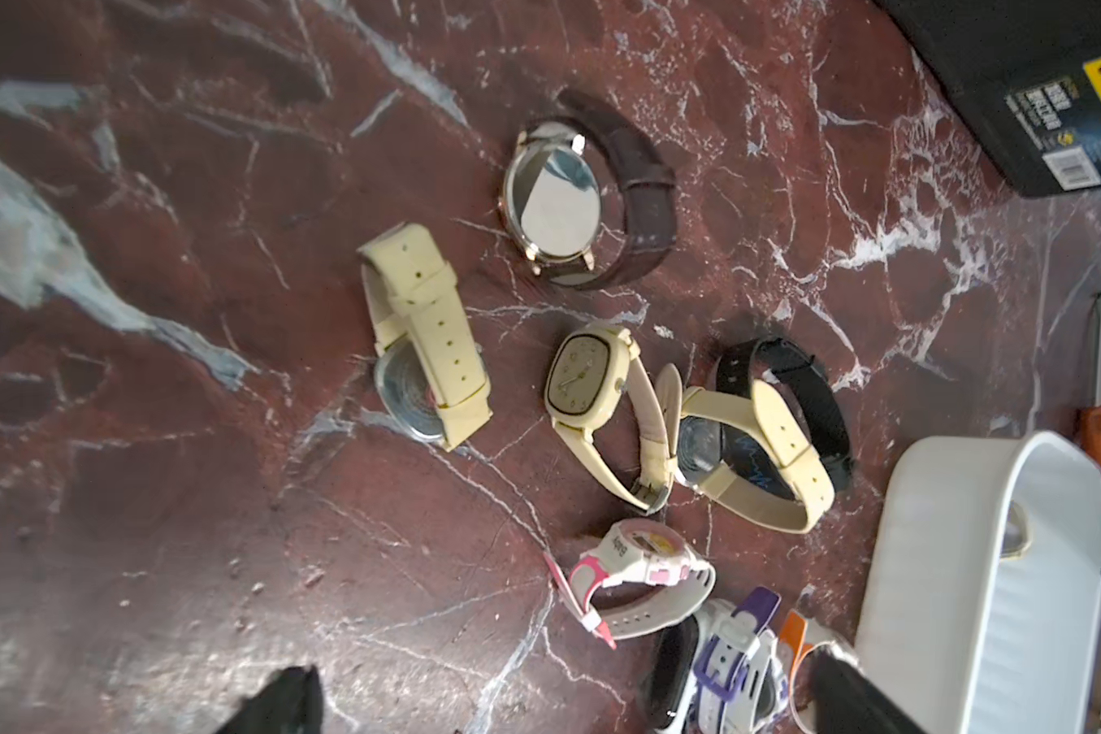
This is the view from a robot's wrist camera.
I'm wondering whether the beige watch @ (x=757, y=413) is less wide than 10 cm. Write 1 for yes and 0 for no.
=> 1
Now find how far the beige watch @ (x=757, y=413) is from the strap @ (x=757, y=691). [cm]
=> 12.9
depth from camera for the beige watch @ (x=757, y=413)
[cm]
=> 19.3
